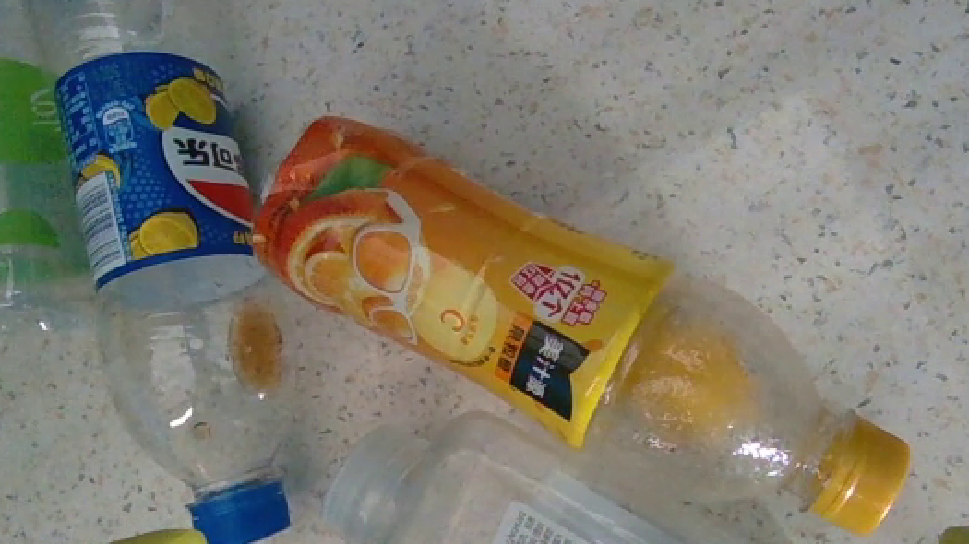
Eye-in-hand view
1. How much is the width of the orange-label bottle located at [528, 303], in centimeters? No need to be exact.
5 cm
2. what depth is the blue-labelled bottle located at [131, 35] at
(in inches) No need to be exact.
10 in
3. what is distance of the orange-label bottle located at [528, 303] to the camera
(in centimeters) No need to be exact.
20 cm
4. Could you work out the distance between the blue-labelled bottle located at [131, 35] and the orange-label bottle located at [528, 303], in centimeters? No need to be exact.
18 cm
